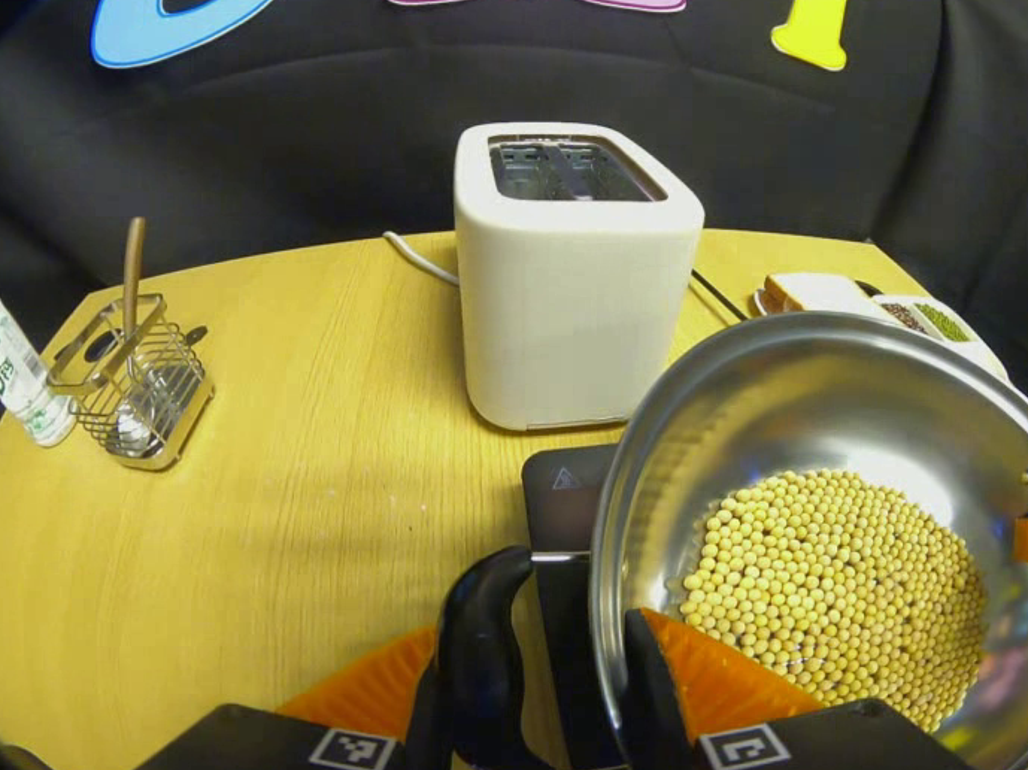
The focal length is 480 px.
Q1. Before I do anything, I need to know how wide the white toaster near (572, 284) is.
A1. Roughly 117mm.

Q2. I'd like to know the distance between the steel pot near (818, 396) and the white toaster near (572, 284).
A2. My estimate is 134mm.

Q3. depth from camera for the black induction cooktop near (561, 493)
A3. Depth: 216mm.

